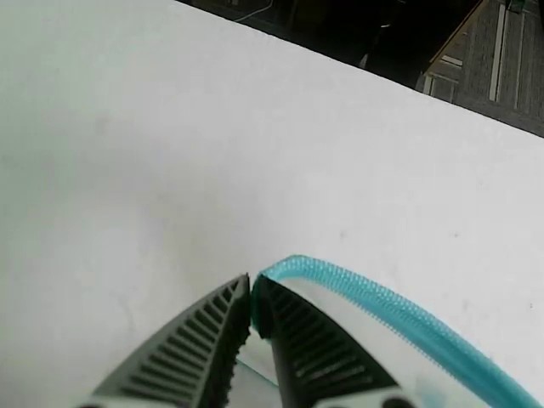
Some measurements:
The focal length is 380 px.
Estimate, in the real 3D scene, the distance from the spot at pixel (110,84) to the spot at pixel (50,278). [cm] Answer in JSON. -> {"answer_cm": 16.8}
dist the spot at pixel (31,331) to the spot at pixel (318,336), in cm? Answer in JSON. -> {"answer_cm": 25.9}
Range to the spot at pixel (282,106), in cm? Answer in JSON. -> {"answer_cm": 34.8}
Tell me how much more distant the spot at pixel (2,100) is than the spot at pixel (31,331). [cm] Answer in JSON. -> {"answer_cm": 4.9}
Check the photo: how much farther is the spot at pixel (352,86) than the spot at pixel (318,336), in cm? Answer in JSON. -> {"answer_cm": 26.6}
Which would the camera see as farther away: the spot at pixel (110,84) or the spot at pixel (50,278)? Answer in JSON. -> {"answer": "spot at pixel (110,84)"}
